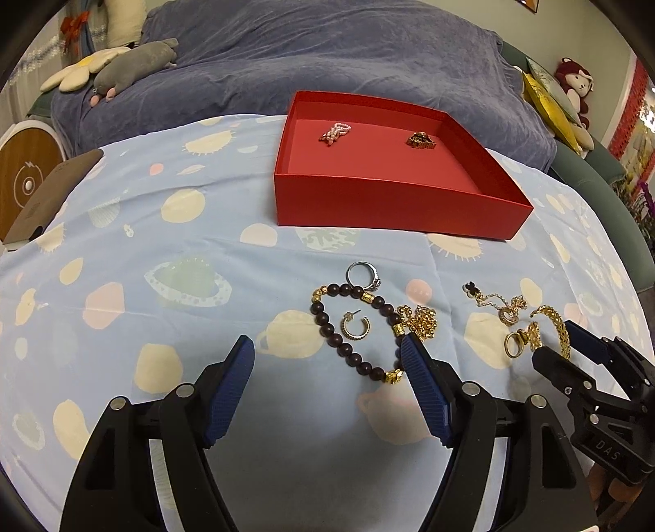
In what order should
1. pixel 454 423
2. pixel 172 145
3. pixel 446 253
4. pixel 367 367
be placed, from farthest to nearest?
pixel 172 145, pixel 446 253, pixel 367 367, pixel 454 423

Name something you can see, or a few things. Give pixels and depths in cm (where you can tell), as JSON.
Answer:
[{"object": "dark bead bracelet", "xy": [328, 329]}, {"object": "silver ring", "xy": [362, 276]}, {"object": "blue-covered sofa", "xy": [328, 53]}, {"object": "patterned blue cloth", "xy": [164, 254], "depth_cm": 16.8}, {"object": "red box", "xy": [401, 205], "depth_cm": 18.6}]

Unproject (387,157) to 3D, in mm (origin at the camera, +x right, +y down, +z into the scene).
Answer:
(73, -145, 284)

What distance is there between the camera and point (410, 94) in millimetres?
640

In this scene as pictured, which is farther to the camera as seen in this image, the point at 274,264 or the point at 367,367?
the point at 274,264

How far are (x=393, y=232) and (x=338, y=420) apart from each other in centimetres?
15.1

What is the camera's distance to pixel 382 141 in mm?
308

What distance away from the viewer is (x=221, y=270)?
0.548 feet

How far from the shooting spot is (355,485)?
0.326 ft

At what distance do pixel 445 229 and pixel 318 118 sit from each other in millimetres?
257

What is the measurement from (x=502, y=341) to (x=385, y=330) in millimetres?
99

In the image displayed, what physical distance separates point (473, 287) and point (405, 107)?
0.296 metres

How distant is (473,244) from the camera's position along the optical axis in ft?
0.701

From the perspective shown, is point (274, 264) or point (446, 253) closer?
point (274, 264)

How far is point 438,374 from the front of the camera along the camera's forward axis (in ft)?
0.269

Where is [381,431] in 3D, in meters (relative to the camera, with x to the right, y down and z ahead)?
(0.029, 0.087, 0.119)

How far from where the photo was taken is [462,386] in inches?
2.87

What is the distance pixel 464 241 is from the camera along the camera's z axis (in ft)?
0.706
